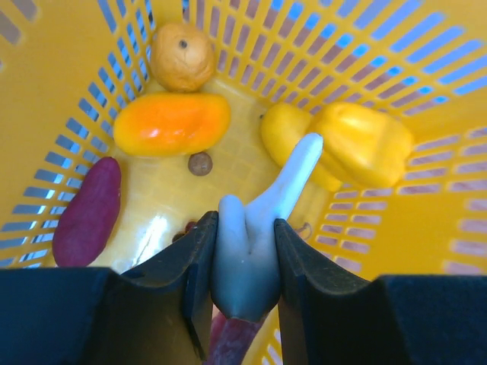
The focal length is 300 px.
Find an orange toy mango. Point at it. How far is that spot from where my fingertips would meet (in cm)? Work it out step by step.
Where the fingertips would meet: at (246, 222), depth: about 14.9 cm
Orange toy mango: at (163, 123), depth: about 28.4 cm
Forward = object depth - fingertip depth = 28.4 - 14.9 = 13.5 cm
Right of the fingertips: about -8.1 cm
Down from the fingertips: about -7.8 cm
Total distance = sqrt(forward^2 + right^2 + down^2) = sqrt(13.5^2 + (-8.1)^2 + (-7.8)^2) = 17.6 cm
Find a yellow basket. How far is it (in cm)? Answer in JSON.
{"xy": [406, 58], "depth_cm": 22.0}
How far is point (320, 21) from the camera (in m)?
0.222
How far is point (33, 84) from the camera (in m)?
0.176
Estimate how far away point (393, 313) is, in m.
0.037
